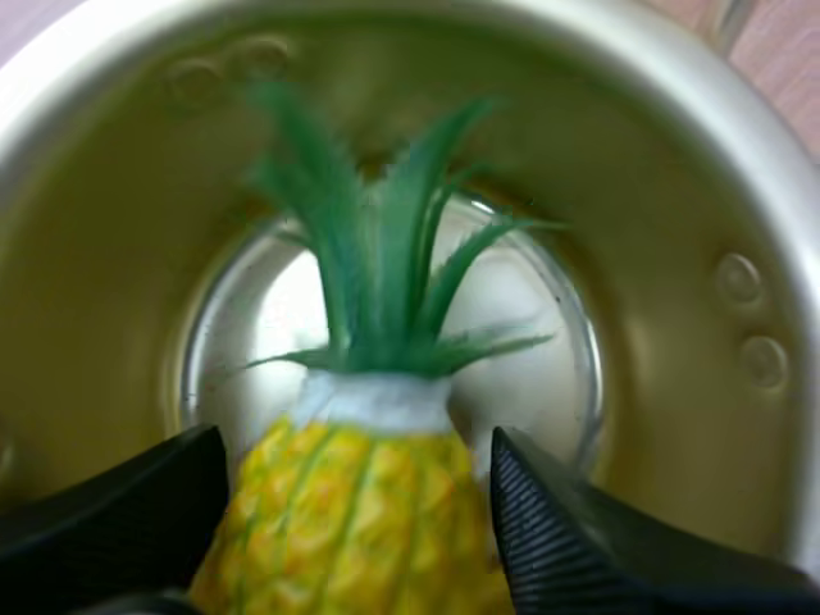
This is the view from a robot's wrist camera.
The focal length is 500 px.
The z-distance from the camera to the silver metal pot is 10.2 centimetres.
